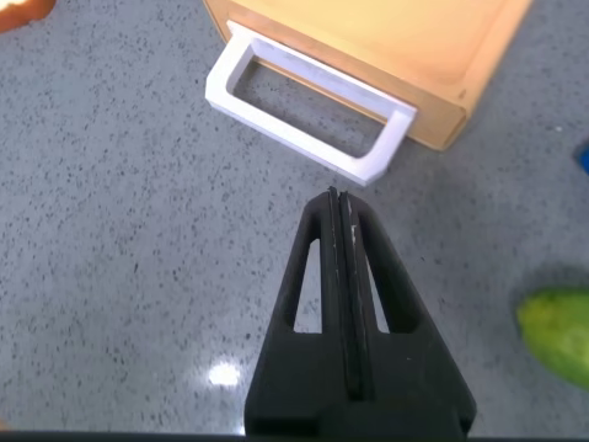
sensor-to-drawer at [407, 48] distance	24.5 cm
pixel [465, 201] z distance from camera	29.7 cm
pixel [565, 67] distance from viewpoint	30.5 cm
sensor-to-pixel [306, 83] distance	31.6 cm
